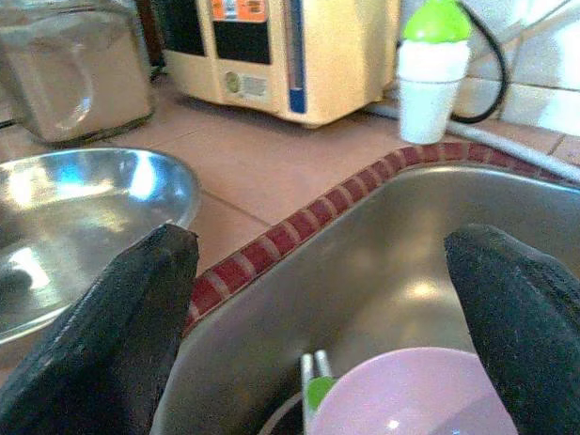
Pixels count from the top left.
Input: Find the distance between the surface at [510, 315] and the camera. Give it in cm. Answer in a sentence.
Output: The surface at [510, 315] sits 7.2 cm from the camera.
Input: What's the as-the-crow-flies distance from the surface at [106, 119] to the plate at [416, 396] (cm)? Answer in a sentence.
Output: The direct distance between the surface at [106, 119] and the plate at [416, 396] works out to 34.9 cm.
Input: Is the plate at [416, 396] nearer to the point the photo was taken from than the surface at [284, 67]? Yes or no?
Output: Yes.
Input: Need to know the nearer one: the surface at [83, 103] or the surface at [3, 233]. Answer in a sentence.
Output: Depth-wise, of the surface at [83, 103] and the surface at [3, 233], the nearer is the surface at [3, 233].
